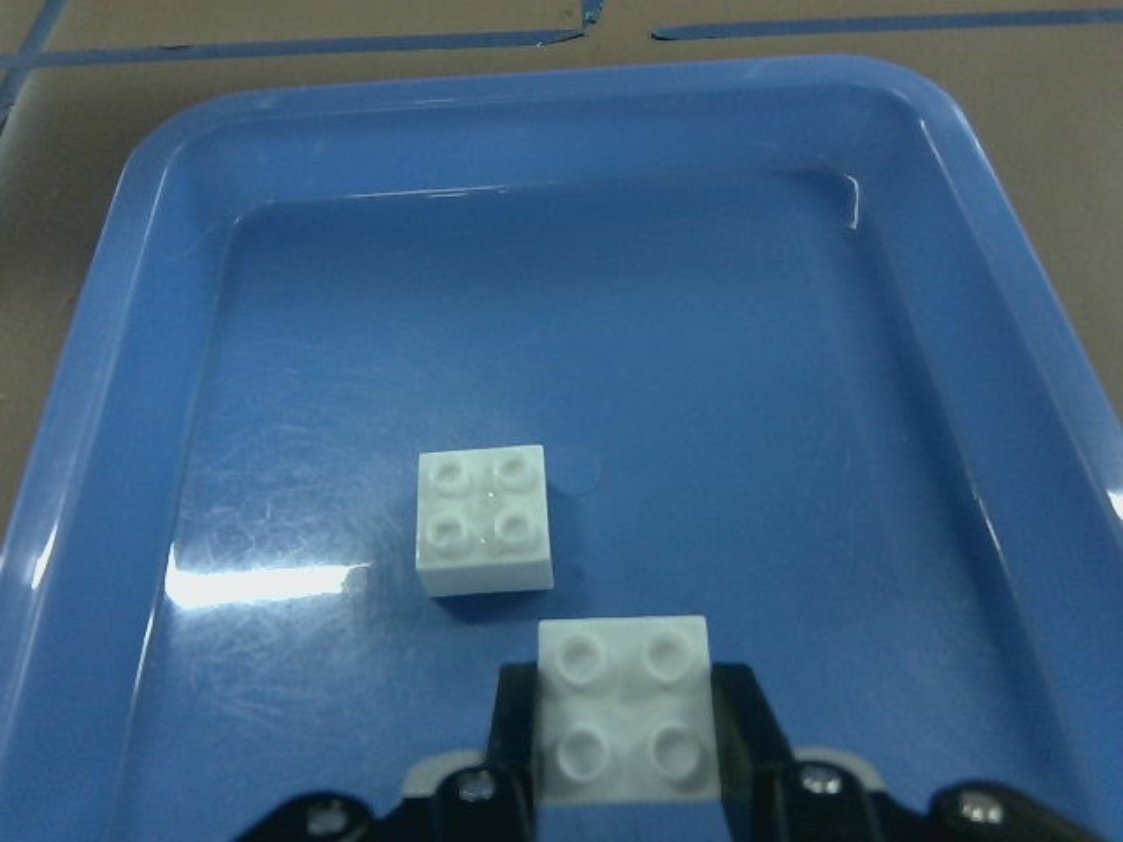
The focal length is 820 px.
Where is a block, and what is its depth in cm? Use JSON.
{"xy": [481, 499], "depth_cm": 20.1}
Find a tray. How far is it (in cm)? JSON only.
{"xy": [746, 285], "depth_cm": 26.1}
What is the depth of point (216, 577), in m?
0.213
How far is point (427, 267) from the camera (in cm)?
26.9
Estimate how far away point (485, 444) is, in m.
0.232
